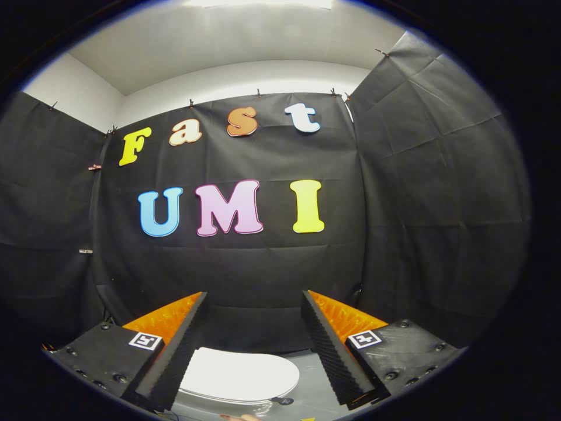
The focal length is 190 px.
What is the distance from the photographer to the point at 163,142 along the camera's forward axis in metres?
1.10

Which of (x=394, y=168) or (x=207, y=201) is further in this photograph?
(x=207, y=201)

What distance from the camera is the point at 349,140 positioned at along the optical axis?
3.600 ft

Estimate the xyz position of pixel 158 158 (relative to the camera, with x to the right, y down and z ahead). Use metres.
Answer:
(-0.821, -0.426, 1.072)

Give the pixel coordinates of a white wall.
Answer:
(252, 79)

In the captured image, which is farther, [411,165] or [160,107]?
[160,107]

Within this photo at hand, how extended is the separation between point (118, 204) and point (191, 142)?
0.73 meters

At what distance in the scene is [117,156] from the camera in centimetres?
107.5

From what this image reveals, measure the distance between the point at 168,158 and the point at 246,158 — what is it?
54.3 cm

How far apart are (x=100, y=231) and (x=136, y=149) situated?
77.6 centimetres

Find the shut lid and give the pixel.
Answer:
[240,374]

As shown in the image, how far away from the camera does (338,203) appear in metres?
1.02

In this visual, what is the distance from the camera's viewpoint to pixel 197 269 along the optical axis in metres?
0.93

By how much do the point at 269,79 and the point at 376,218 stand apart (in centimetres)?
151.3

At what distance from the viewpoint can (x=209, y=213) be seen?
3.253 ft

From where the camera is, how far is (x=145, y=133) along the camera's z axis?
111.9 cm

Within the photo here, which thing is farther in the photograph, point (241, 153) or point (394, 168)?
point (241, 153)

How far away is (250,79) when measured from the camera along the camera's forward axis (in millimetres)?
1294

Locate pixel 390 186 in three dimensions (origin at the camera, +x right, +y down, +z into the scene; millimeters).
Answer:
(568, -143, 862)
